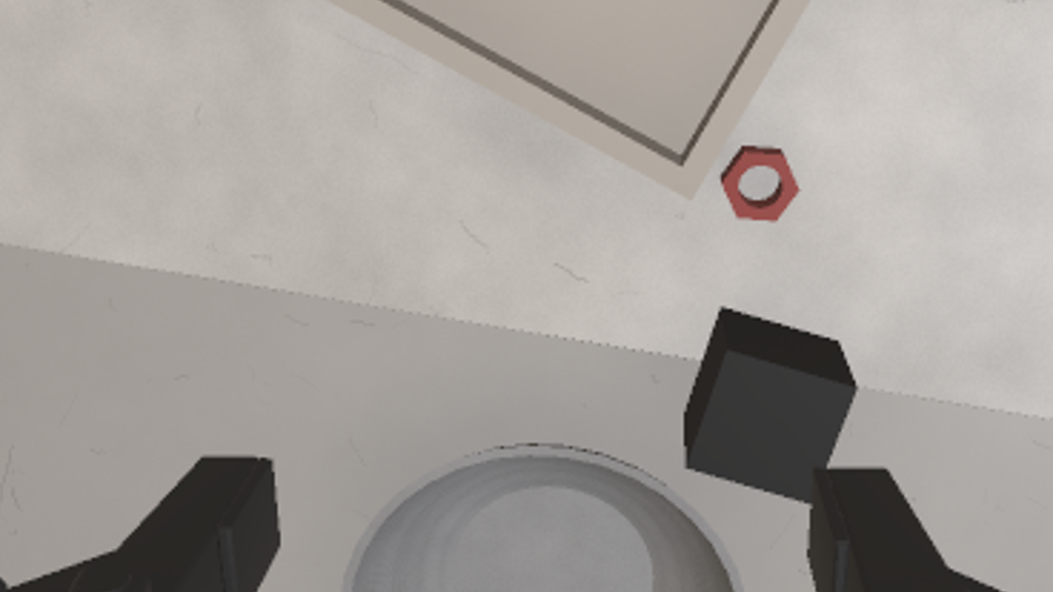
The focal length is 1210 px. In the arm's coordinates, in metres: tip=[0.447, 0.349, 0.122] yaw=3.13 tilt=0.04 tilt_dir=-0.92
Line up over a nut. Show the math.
Nut: pixel (768, 204)
Spot straight below the gripper: (613, 147)
Offset right in the picture ~ 0.045 m
Offset up in the picture ~ -0.014 m
Picture right, in the arm's axes = (cos(yaw), sin(yaw)) = (cos(3.13), sin(3.13)) = (-1.000, 0.012)
Picture up, in the arm's axes = (-sin(yaw), cos(yaw)) = (-0.012, -1.000)
Move = offset right * picture right + offset up * picture up = 0.045 * (-1.000, 0.012) + (-0.014) * (-0.012, -1.000) = (-0.045, 0.015) m
New position = tip + move = (0.447, 0.349) + (-0.045, 0.015) = (0.402, 0.364) m
Length of the move = sqrt((-0.045)**2 + 0.015**2) = 0.047 m
Lined up before the move (within 0.02 m)? 0.047 >= 0.02, so no
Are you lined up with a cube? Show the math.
Cube: pixel (768, 404)
Spot straight below the gripper: (613, 147)
Offset right in the picture ~ 0.045 m
Offset up in the picture ~ -0.064 m
Picture right, in the arm's axes = (cos(yaw), sin(yaw)) = (cos(3.13), sin(3.13)) = (-1.000, 0.012)
Picture up, in the arm's axes = (-sin(yaw), cos(yaw)) = (-0.012, -1.000)
Move = offset right * picture right + offset up * picture up = 0.045 * (-1.000, 0.012) + (-0.064) * (-0.012, -1.000) = (-0.044, 0.065) m
New position = tip + move = (0.447, 0.349) + (-0.044, 0.065) = (0.403, 0.414) m
Length of the move = sqrt((-0.044)**2 + 0.065**2) = 0.078 m
Lined up (within 0.02 m)? 0.078 >= 0.02, so no
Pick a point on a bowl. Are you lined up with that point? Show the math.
Bowl: pixel (553, 573)
Spot straight below the gripper: (613, 147)
Offset right in the picture ~ -0.018 m
Offset up in the picture ~ -0.139 m
Picture right, in the arm's axes = (cos(yaw), sin(yaw)) = (cos(3.13), sin(3.13)) = (-1.000, 0.012)
Picture up, in the arm's axes = (-sin(yaw), cos(yaw)) = (-0.012, -1.000)
Move = offset right * picture right + offset up * picture up = -0.018 * (-1.000, 0.012) + (-0.139) * (-0.012, -1.000) = (0.020, 0.139) m
New position = tip + move = (0.447, 0.349) + (0.020, 0.139) = (0.467, 0.488) m
Length of the move = sqrt(0.020**2 + 0.139**2) = 0.140 m
Lined up (within 0.02 m)? 0.140 >= 0.02, so no
